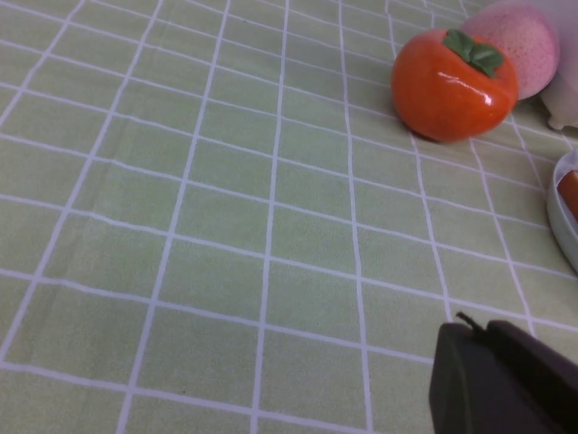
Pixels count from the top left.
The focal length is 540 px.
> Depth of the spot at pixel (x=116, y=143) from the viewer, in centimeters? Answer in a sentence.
The spot at pixel (x=116, y=143) has a depth from the camera of 27.9 cm.
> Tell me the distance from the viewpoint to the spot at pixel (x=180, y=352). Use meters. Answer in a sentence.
The z-distance from the camera to the spot at pixel (x=180, y=352) is 0.209 m.
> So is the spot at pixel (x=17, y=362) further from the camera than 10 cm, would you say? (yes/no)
Yes.
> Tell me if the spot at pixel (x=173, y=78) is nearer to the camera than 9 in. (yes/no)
No.
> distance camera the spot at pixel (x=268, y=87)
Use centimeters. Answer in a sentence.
From the lens, the spot at pixel (x=268, y=87) is about 36.5 cm away.
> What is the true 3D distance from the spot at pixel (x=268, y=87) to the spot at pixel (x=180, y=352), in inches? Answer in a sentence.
The direct distance between the spot at pixel (x=268, y=87) and the spot at pixel (x=180, y=352) works out to 8.3 in.
